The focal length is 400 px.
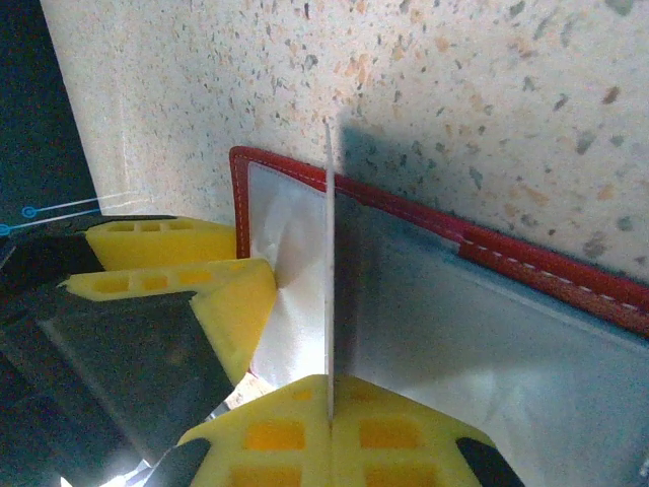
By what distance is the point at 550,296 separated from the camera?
6.8 centimetres

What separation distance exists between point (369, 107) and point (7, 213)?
27.02 inches

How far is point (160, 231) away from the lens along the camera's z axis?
0.512ft

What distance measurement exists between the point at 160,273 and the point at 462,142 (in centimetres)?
9.3

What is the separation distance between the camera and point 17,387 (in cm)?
10.4

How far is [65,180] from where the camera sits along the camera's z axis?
0.60m

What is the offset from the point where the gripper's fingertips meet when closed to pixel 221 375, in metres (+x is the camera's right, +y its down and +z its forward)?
(-0.033, 0.004, 0.027)

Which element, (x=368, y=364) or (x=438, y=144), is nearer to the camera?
(x=438, y=144)

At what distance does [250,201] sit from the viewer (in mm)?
149

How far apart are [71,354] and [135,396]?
0.02 m

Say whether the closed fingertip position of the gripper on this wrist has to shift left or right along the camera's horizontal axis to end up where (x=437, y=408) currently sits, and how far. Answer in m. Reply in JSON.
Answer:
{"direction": "right", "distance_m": 0.026}

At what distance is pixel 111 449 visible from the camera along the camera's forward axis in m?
0.12

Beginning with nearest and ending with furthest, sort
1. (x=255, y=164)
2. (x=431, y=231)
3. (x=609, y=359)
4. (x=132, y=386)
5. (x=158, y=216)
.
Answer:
1. (x=609, y=359)
2. (x=431, y=231)
3. (x=132, y=386)
4. (x=255, y=164)
5. (x=158, y=216)

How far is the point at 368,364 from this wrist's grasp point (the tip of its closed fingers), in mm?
24

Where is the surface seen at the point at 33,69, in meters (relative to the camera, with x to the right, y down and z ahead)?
(-0.400, -0.244, 0.538)

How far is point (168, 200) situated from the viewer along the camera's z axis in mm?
259

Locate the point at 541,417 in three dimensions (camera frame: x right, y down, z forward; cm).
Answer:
(4.0, 3.2, 7.4)

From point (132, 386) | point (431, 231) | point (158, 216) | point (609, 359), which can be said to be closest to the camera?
point (609, 359)

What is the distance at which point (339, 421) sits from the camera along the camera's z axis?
0.07 m

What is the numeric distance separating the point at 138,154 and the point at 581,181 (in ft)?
0.97

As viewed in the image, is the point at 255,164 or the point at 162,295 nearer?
the point at 162,295

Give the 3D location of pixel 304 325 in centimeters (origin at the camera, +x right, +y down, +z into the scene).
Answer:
(-0.7, 2.7, 14.0)

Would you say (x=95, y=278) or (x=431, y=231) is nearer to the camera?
(x=431, y=231)

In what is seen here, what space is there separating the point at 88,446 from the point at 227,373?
0.05 m

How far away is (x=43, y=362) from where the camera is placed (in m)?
0.10

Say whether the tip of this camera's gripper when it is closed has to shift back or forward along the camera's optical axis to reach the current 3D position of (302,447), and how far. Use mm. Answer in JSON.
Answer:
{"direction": "back", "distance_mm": 31}
